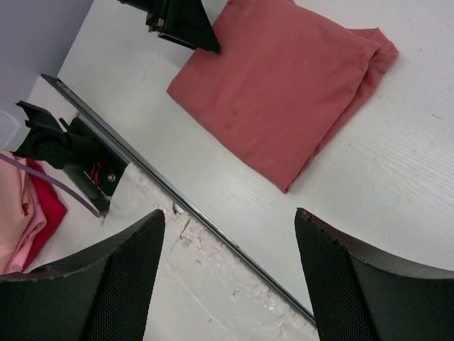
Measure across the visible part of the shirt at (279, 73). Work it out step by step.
Actual size ≈ 20.9 cm
Edges: (225, 146), (323, 17)
Size in pixels = √((323 - 225)² + (146 - 17)²) = 162 px
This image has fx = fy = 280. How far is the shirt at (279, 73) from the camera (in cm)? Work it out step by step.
Distance from the camera = focal length × actual size / size in pixels = 280 × 20.9 / 162 = 36.1 cm
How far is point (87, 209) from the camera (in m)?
0.525
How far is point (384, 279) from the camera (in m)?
0.065
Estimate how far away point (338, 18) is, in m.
0.368
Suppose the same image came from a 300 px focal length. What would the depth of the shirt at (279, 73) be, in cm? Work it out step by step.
Distance from the camera = focal length × actual size / size in pixels = 300 × 20.9 / 162 = 38.7 cm
